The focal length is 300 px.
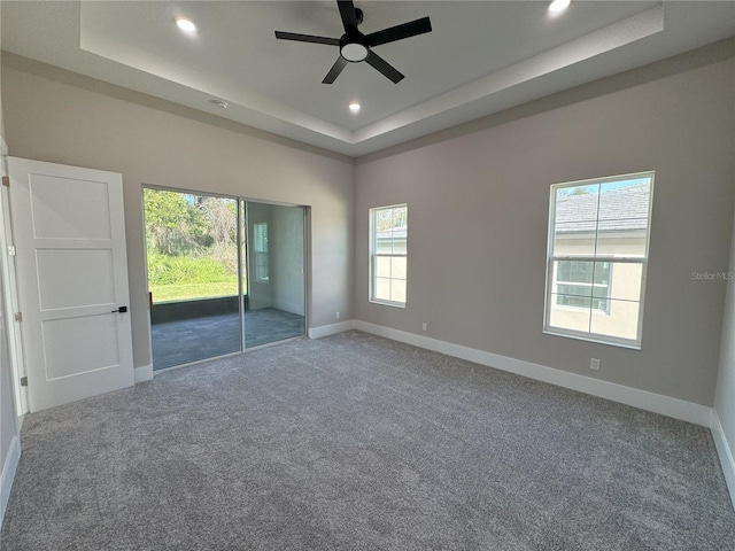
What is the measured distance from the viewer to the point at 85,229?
2975 mm

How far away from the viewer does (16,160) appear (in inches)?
103

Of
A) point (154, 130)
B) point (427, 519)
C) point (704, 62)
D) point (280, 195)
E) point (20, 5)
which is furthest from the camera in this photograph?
point (280, 195)

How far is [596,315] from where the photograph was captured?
10.5ft

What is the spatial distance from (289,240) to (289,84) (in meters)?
2.39

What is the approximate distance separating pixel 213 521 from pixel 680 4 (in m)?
4.49

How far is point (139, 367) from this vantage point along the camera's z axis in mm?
3428

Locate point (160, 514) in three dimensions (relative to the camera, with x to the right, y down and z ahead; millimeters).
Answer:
(-1180, 1363, 1724)

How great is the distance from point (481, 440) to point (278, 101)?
4327 millimetres

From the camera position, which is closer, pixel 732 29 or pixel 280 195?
pixel 732 29

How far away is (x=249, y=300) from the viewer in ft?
15.6

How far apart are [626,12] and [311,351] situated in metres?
4.78

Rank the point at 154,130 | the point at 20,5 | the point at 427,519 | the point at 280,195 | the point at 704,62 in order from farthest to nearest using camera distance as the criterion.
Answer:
1. the point at 280,195
2. the point at 154,130
3. the point at 704,62
4. the point at 20,5
5. the point at 427,519

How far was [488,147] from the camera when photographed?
12.5ft

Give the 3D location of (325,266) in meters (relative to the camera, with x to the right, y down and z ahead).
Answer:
(-0.73, -0.15, 5.26)

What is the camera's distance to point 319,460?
7.13ft

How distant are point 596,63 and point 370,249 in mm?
3693

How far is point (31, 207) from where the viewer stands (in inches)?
107

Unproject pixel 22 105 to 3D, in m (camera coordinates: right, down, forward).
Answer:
(-3.08, -1.52, 2.70)

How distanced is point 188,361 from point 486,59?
16.1 ft

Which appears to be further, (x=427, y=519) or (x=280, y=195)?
(x=280, y=195)

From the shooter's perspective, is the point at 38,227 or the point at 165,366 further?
the point at 165,366

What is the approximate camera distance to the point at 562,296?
3.41 m
